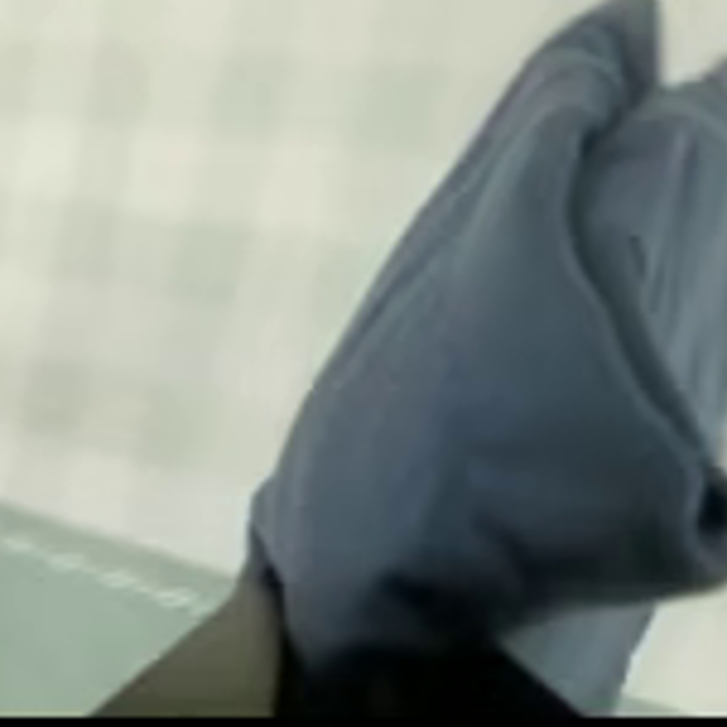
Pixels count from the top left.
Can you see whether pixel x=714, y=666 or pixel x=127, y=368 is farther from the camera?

Pixel x=127, y=368.

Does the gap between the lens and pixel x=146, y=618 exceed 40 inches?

No.

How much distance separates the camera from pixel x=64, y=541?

Around 22.1 inches.

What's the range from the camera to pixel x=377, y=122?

Around 19.5 inches.

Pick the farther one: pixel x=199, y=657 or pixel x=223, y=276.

Pixel x=223, y=276.

